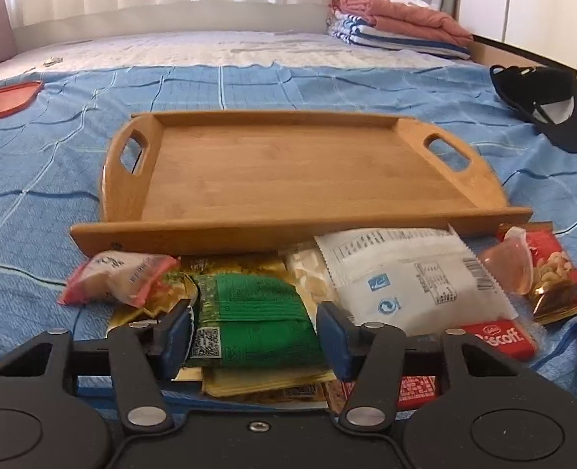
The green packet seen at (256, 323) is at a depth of 151 millimeters.
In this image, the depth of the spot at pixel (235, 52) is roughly 985 millimeters.
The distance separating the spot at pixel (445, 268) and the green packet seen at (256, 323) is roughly 125 millimeters.
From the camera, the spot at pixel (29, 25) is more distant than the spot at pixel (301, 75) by 553 millimeters.
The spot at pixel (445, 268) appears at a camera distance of 212 millimeters.
